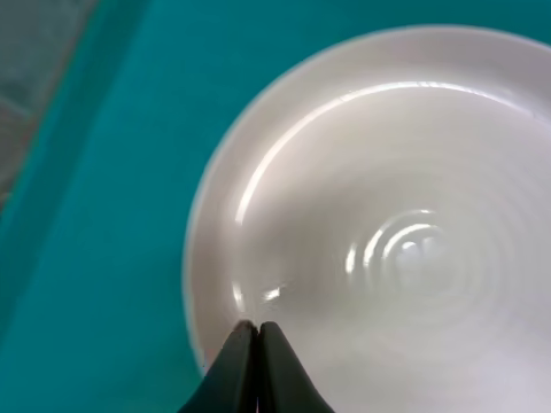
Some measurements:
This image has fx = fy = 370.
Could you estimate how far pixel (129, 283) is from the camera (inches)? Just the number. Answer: 6.5
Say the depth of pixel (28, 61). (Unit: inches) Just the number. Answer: 5.7
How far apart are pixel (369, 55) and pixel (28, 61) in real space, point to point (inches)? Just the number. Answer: 5.6
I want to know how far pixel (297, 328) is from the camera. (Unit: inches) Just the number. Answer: 6.0
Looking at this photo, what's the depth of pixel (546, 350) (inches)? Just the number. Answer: 5.8
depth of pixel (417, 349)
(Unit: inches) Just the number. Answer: 5.9
